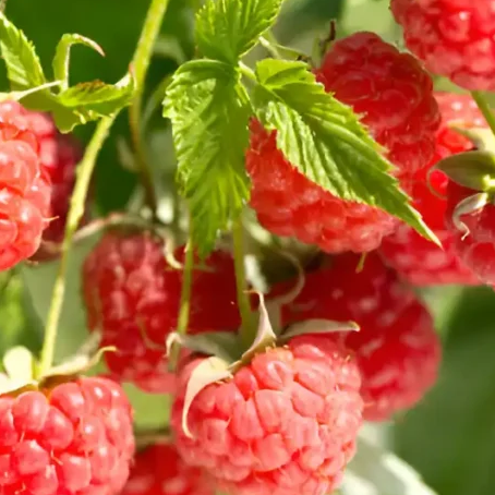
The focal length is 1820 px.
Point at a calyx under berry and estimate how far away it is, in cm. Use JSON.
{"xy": [228, 359], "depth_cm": 19.7}
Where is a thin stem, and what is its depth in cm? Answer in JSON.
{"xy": [69, 237], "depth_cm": 20.1}
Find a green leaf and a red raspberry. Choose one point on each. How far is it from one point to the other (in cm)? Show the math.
Green leaf: pixel (210, 144), depth ≈ 18.3 cm
Red raspberry: pixel (385, 119), depth ≈ 18.7 cm
Difference across the image ≈ 1.8 cm
Depth difference = 18.7 - 18.3 = 0.4 cm
Total distance = sqrt(difference across the image^2 + depth difference^2) = sqrt(1.8^2 + 0.4^2) = 1.8 cm
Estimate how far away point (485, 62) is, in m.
0.182
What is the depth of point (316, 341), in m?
0.197
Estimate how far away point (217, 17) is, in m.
0.181
